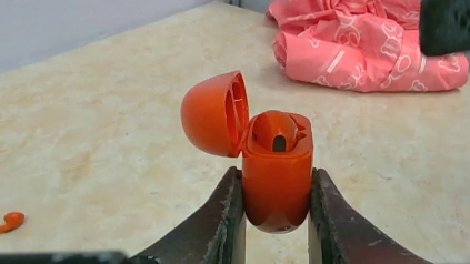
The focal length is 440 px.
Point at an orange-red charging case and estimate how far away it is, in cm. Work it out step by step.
Position in the image: (275, 140)
Edges: (211, 78), (308, 209)
Apparent size = sqrt((308 - 211)^2 + (209 - 78)^2) = 163 px
Real size ≈ 4.8 cm
Distance from the camera = focal length * real size / apparent size = 440 * 4.8 / 163 = 13.0 cm
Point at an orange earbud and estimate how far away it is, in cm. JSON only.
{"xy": [16, 217], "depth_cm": 37.0}
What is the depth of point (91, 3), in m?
0.695
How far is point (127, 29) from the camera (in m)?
0.768
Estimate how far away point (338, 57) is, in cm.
61.2
